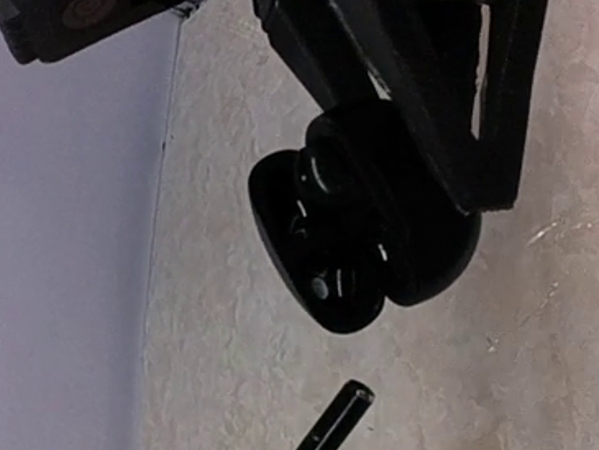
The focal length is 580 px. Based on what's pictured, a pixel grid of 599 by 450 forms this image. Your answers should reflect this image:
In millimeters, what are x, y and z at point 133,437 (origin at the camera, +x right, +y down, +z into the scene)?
(-219, 283, 716)

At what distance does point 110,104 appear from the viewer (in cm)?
79.1

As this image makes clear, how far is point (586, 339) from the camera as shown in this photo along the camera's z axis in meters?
0.281

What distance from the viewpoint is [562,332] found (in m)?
0.294

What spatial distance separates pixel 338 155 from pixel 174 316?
1.852 feet

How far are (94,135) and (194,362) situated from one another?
0.362 metres

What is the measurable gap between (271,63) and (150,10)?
46.9 cm

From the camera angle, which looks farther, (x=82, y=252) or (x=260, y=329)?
(x=82, y=252)

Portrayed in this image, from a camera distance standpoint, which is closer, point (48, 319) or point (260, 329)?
point (260, 329)

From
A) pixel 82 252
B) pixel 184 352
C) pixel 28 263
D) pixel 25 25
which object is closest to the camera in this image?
pixel 25 25

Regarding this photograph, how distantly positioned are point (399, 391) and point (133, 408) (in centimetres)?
47.0

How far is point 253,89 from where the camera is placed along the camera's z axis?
62.0 centimetres

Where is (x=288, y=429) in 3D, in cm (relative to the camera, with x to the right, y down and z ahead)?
(-0.9, 16.8, 45.9)

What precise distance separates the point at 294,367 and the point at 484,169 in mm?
372

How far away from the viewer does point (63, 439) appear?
0.657 meters

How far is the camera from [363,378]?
0.407 metres

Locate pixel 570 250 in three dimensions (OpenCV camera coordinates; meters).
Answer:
(0.152, 0.013, 0.301)

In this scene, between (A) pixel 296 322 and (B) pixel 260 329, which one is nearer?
(A) pixel 296 322

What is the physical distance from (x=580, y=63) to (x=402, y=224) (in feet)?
0.848

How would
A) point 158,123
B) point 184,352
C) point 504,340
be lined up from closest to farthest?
point 504,340
point 184,352
point 158,123

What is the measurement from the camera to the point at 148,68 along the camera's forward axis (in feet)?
2.760

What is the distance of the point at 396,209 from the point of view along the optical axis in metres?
0.125

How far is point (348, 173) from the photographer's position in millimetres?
130
